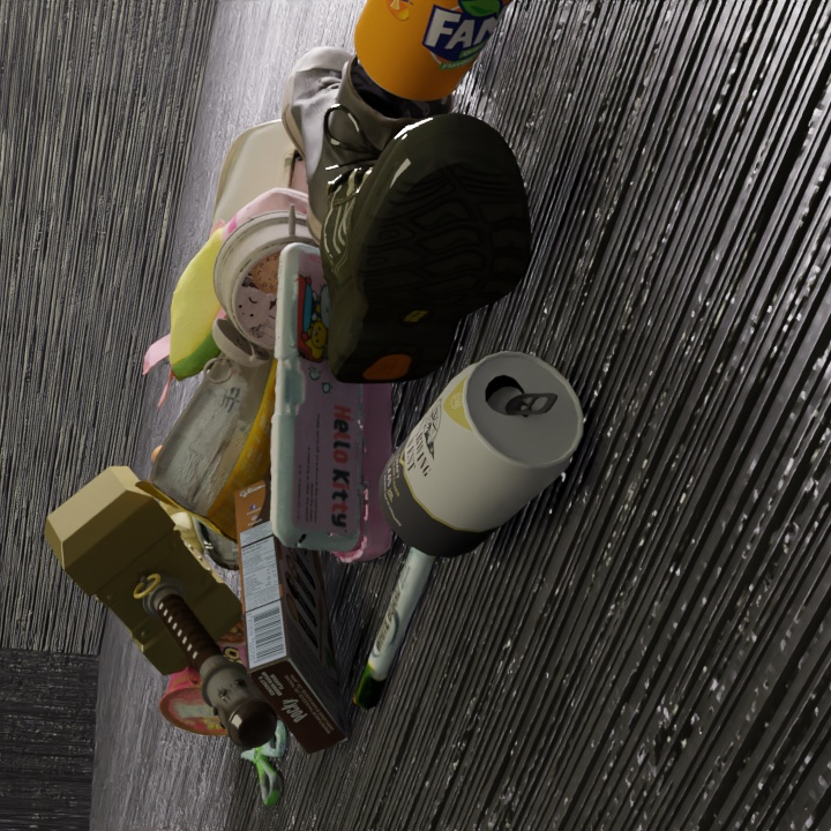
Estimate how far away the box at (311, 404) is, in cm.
71.9
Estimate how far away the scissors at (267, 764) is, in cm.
99.0
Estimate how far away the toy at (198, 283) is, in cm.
94.1
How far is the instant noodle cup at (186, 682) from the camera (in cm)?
107.8
